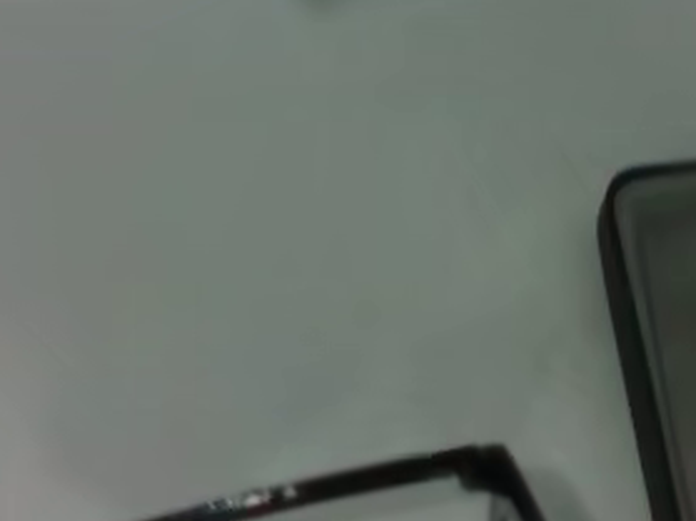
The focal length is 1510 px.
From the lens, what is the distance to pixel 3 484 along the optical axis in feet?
0.926

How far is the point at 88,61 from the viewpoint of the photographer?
1.033 ft

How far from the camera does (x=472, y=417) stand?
28.9 centimetres

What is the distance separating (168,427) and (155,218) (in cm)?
4.3

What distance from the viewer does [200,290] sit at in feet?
0.974

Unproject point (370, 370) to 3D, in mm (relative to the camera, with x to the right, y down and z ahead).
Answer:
(4, 21, 292)

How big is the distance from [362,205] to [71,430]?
0.235 feet

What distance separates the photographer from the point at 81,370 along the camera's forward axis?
29.0 centimetres

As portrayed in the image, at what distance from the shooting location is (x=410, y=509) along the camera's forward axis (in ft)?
0.928

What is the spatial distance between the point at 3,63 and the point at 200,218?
53 mm

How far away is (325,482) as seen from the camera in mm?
283

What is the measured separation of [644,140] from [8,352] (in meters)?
0.134

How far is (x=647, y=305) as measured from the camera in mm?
294

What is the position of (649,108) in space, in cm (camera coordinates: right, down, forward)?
(6.4, -3.2, 31.5)

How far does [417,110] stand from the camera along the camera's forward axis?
0.313 m

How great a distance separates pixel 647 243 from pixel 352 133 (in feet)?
0.210

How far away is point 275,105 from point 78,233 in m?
0.047

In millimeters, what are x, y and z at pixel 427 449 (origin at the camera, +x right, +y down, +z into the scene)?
(15, 36, 287)
